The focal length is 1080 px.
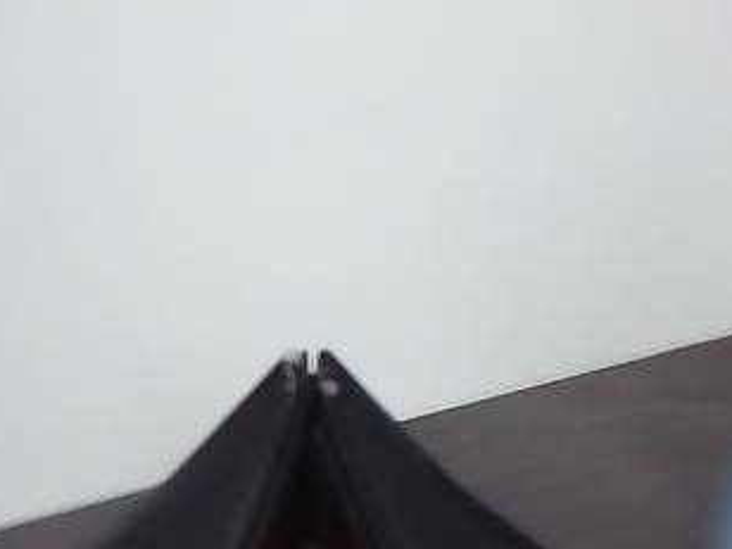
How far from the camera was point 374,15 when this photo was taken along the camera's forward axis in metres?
0.830

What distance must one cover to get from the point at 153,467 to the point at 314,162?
0.270m

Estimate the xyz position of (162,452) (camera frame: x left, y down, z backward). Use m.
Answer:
(0.159, 0.139, -0.856)

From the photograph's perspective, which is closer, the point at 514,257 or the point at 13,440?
the point at 13,440

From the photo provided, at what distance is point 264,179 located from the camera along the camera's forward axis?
83.1 cm

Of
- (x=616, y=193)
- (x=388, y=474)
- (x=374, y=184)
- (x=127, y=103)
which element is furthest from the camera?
(x=616, y=193)

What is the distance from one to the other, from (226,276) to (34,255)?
5.76 inches

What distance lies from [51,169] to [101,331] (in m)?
0.129

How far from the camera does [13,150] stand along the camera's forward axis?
783 mm

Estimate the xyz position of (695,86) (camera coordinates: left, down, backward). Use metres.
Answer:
(-0.274, -0.157, -0.907)

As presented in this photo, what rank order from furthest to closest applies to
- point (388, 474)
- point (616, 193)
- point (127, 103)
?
point (616, 193) → point (127, 103) → point (388, 474)

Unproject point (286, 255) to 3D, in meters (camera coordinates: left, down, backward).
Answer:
(0.063, -0.015, -0.847)

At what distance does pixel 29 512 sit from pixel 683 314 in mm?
566

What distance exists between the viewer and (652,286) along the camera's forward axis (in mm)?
944

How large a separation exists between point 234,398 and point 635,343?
1.152ft

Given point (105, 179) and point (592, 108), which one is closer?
point (105, 179)

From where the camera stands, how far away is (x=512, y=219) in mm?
891

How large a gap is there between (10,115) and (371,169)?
0.279m

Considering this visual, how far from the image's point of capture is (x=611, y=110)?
89.4cm

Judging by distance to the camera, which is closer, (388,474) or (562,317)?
(388,474)

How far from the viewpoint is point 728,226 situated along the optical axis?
3.113 ft

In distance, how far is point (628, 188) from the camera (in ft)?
2.999

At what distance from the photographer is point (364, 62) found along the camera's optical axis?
834 millimetres
